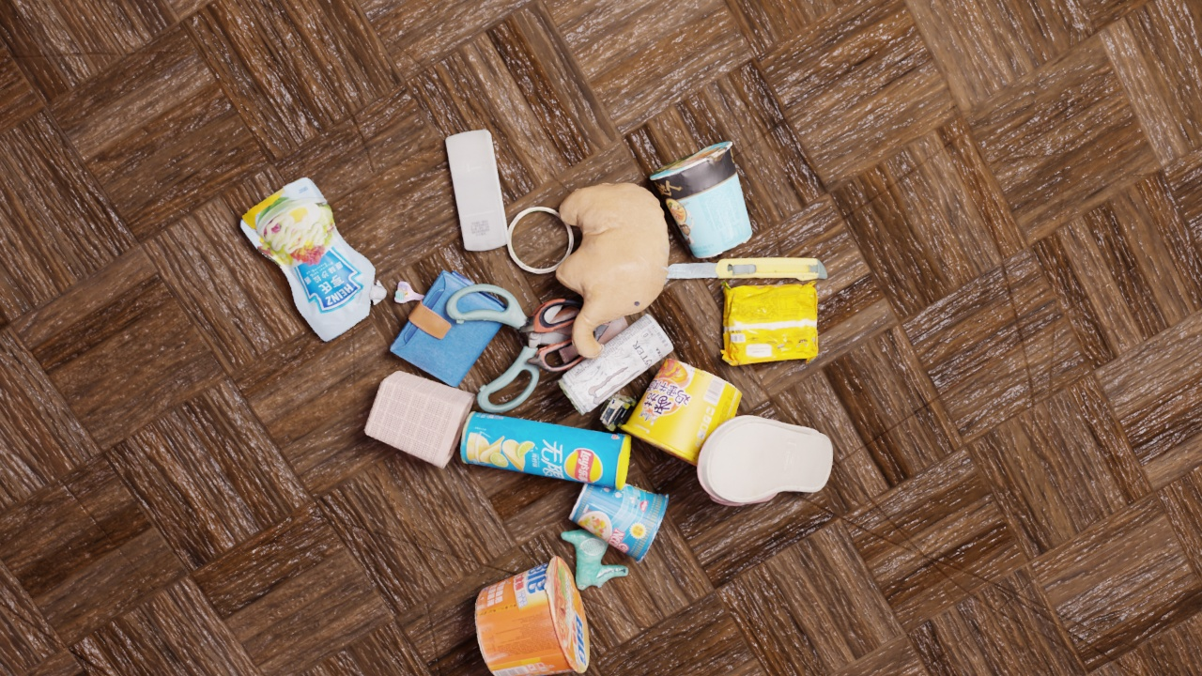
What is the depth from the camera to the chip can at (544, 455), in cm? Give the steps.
Edge pixels: (460, 435), (629, 463)
Actual size across the line of sight ≈ 22.0 cm
Size in pixels = √((629 − 460)² + (463 − 435)²) = 171 px
Focal length ≈ 860 px
Depth = focal length × actual size / size in pixels = 860 × 22.0 / 171 = 110.6 cm
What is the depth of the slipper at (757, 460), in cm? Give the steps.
Edge pixels: (697, 460), (833, 460)
Actual size across the line of sight ≈ 17.2 cm
Size in pixels = 833 − 697 = 136 px
Depth = focal length × actual size / size in pixels = 860 × 17.2 / 136 = 108.8 cm
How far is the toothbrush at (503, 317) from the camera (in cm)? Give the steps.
Edge pixels: (395, 299), (522, 310)
Actual size across the line of sight ≈ 16.7 cm
Size in pixels = √((522 − 395)² + (310 − 299)²) = 127 px
Depth = focal length × actual size / size in pixels = 860 × 16.7 / 127 = 113.1 cm
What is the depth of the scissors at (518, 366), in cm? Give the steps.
Edge pixels: (446, 311), (577, 311)
Actual size across the line of sight ≈ 16.6 cm
Size in pixels = 577 − 446 = 131 px
Depth = focal length × actual size / size in pixels = 860 × 16.6 / 131 = 109.0 cm
